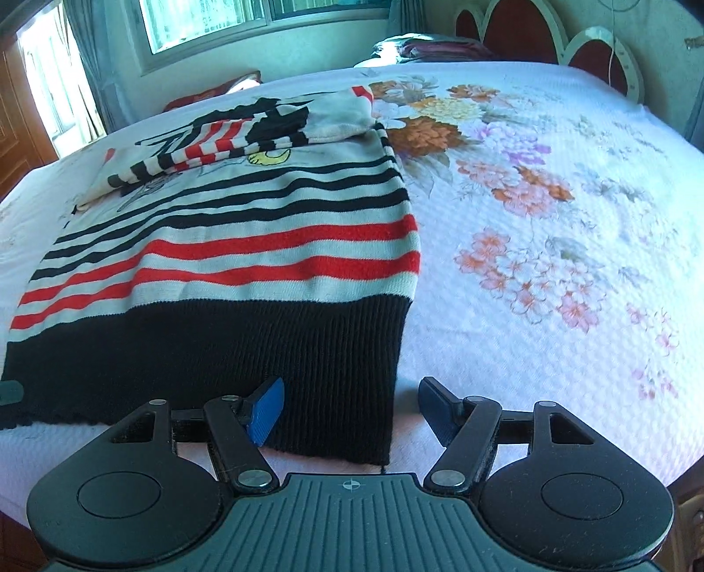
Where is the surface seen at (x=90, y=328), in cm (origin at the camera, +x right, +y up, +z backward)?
(-20.5, -1.9, -19.7)

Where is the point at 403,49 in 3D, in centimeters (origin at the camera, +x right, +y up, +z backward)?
(19.3, 95.9, -95.3)

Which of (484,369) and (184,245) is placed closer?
(484,369)

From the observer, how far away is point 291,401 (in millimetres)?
154

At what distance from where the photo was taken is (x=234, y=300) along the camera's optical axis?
0.198m

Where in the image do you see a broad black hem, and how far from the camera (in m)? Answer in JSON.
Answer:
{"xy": [211, 364], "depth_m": 0.171}

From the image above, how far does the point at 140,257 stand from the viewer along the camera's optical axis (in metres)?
0.237

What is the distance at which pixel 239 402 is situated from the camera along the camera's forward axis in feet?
0.307

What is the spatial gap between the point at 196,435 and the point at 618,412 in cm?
19.8

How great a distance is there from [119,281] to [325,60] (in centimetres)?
203.1

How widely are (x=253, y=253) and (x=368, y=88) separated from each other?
0.392m

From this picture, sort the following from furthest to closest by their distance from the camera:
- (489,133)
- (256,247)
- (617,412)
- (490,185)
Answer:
(489,133) → (490,185) → (256,247) → (617,412)

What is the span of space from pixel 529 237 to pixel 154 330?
0.275 meters

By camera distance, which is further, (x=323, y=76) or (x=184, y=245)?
(x=323, y=76)

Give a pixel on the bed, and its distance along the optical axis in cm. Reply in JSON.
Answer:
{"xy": [549, 220], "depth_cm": 23.2}

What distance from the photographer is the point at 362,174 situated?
284mm

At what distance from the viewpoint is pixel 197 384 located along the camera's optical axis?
0.164 meters

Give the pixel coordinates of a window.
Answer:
(264, 18)

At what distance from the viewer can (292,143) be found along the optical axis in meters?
0.343

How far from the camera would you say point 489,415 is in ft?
0.265
